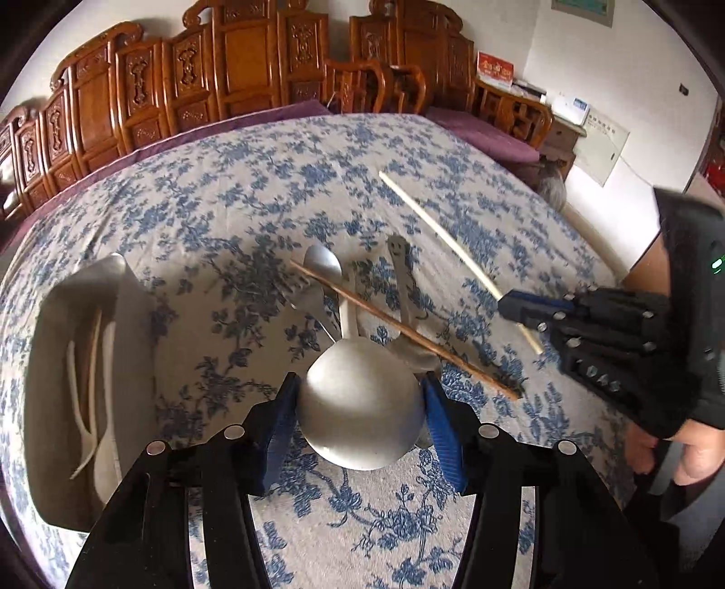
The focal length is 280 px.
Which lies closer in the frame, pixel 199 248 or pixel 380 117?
pixel 199 248

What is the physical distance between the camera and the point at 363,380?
11.2cm

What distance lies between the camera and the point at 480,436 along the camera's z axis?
0.075 metres

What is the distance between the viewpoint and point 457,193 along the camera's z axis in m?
0.344

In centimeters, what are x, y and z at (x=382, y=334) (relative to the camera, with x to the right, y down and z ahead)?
(1.5, 1.9, 20.7)

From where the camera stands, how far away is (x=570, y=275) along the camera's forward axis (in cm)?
27.5

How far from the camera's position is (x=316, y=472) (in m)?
0.146

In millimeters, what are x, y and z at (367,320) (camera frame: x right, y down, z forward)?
(4, 9, 212)

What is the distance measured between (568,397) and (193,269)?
35.9 centimetres

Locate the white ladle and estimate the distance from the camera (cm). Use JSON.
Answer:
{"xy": [360, 403], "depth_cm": 10.9}

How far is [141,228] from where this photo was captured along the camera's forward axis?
0.260m

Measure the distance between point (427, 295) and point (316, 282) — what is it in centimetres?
9.3

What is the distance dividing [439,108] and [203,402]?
1.432m

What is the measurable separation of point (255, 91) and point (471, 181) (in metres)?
1.020

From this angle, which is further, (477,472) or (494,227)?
(494,227)

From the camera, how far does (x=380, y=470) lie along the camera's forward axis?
0.491ft

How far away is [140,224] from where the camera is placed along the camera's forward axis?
0.869 feet

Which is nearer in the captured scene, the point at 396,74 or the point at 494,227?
the point at 494,227

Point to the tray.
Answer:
[55,317]
